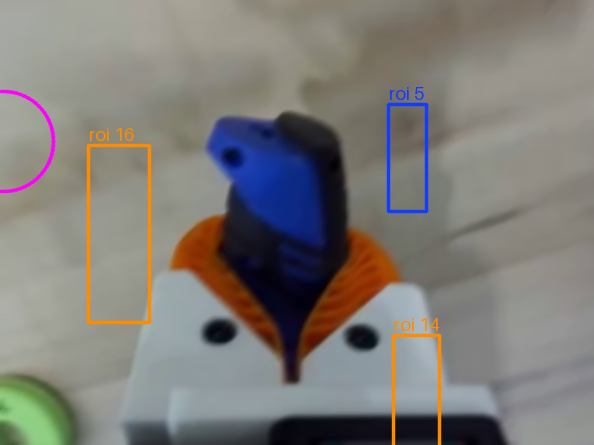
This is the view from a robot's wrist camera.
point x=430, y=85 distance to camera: 28.3 cm
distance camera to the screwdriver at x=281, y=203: 14.4 cm
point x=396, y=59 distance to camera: 27.9 cm
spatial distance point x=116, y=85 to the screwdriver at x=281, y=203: 19.6 cm
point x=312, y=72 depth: 28.1 cm
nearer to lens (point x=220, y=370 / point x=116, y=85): point x=220, y=370
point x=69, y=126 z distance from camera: 29.1 cm
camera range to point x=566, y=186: 29.8 cm
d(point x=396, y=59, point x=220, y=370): 23.3 cm
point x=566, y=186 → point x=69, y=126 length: 32.5 cm
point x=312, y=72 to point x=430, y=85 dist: 7.4 cm
